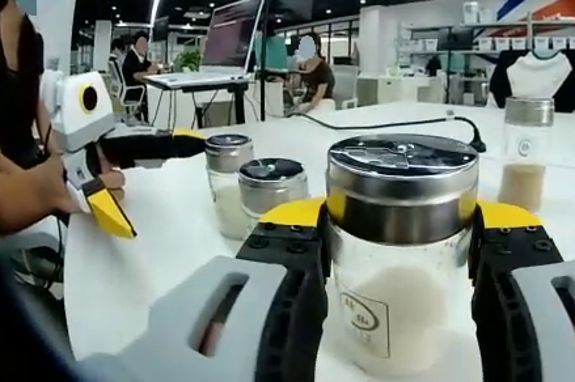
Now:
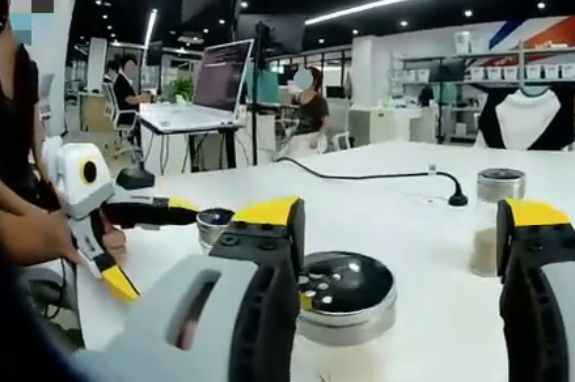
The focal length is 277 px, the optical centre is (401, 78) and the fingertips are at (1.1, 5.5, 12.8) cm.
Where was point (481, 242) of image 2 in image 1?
[514, 173]
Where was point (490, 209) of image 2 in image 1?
[516, 148]
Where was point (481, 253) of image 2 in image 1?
[513, 184]
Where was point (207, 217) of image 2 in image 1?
[217, 141]
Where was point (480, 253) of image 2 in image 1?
[511, 185]
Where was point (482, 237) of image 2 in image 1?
[515, 168]
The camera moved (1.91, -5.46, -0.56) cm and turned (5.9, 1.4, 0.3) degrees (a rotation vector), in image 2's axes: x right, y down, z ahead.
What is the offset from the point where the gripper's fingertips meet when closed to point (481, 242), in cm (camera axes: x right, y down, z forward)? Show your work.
Same point in image 1: (514, 173)
Lens distortion: too large to triangulate
Depth by eye ≈ 25.5 cm
Right of the camera ≈ 8.8 cm
Down from the camera ≈ 18.0 cm
Offset = (right, down, depth) − fingertips = (8.8, 18.0, 25.5) − (1.1, 5.5, 12.8) = (7.7, 12.5, 12.7) cm
If I closed now, would that point be between the fingertips? no
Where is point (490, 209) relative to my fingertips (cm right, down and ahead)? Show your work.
Same point in image 1: (516, 148)
Lens distortion: too large to triangulate
Depth by eye ≈ 25.1 cm
Right of the camera ≈ 9.2 cm
Down from the camera ≈ 13.6 cm
Offset = (right, down, depth) − fingertips = (9.2, 13.6, 25.1) − (1.1, 5.5, 12.8) = (8.1, 8.1, 12.3) cm
If I closed now, would that point be between the fingertips? no
